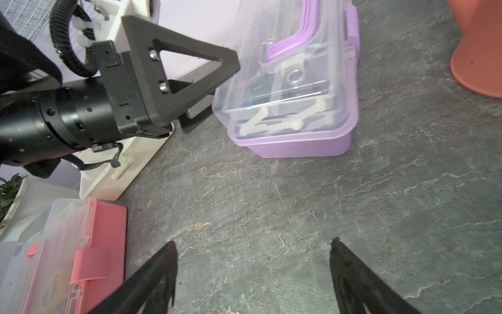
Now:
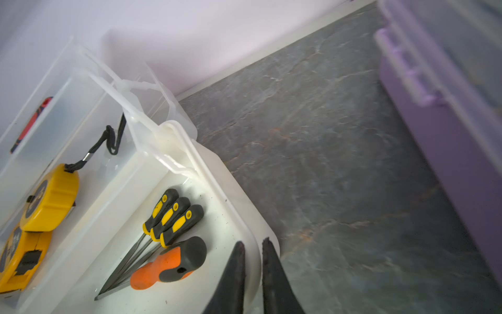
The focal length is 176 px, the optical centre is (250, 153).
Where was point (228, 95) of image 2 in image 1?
[216, 67]
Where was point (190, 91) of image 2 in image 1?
[198, 66]
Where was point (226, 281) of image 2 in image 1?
on the gripper
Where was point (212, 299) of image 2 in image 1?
on the gripper
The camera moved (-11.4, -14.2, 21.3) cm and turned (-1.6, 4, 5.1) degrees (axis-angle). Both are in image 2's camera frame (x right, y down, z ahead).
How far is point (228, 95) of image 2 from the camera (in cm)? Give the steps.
Same point in image 1: (216, 67)
Lens distortion: small, but non-square pixels can throw off triangulation
Depth ≈ 24.2 cm
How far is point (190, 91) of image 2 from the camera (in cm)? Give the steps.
Same point in image 1: (198, 66)
Lens distortion: small, but non-square pixels can throw off triangulation
Depth ≈ 28.4 cm
